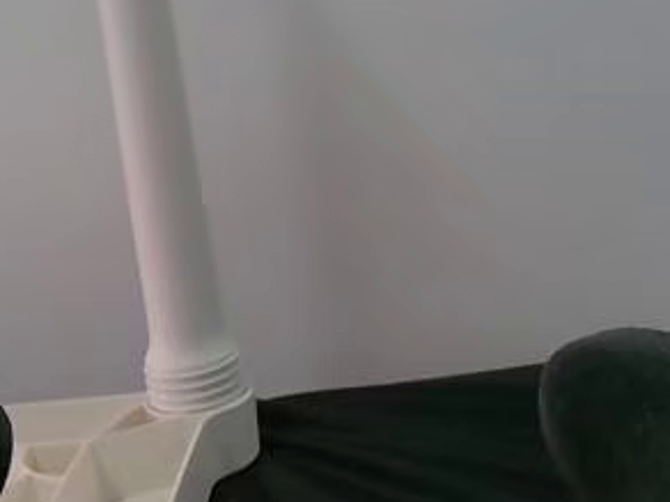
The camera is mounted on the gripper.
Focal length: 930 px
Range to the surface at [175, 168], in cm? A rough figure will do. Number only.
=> 45
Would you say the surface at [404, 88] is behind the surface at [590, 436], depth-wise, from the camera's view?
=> yes
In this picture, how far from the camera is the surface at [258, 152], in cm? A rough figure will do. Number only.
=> 53
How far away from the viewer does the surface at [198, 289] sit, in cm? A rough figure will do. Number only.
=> 46
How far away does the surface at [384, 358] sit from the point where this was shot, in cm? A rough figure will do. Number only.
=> 54
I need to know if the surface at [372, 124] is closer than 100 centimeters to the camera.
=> yes
